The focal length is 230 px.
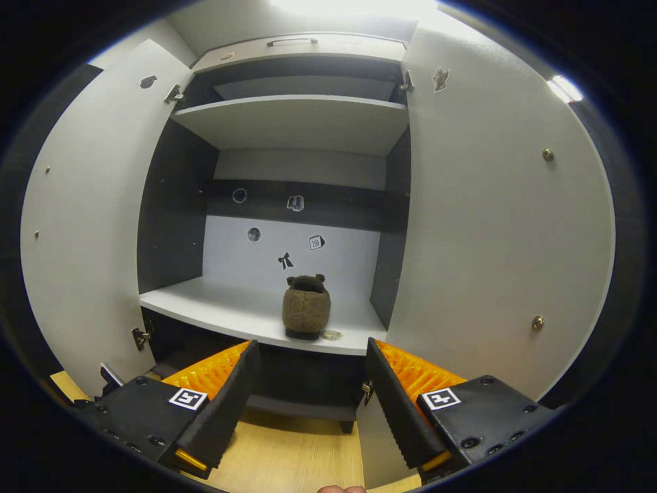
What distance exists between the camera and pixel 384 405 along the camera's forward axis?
0.274 feet

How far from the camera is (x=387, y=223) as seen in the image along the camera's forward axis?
19.35 inches

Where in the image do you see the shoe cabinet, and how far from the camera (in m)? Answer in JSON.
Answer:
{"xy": [300, 123], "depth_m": 0.398}

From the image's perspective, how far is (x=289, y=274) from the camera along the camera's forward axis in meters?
0.567

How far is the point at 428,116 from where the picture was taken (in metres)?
0.209

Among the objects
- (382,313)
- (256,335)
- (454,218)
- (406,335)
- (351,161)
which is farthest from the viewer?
(351,161)

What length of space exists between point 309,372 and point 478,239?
0.488 metres

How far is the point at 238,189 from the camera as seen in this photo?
1.837 feet

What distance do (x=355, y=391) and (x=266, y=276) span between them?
1.314 ft

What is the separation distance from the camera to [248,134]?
1.481 feet

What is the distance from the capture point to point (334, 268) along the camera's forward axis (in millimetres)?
566

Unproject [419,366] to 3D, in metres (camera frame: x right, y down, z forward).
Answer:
(0.051, 0.074, 0.095)

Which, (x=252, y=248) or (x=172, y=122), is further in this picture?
(x=252, y=248)

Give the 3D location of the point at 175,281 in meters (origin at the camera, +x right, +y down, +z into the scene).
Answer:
(-0.377, 0.097, 0.439)

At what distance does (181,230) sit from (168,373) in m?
0.393

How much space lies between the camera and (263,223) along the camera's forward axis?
56.3 cm

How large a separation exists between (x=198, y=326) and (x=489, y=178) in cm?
43.3

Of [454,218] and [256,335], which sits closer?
[454,218]
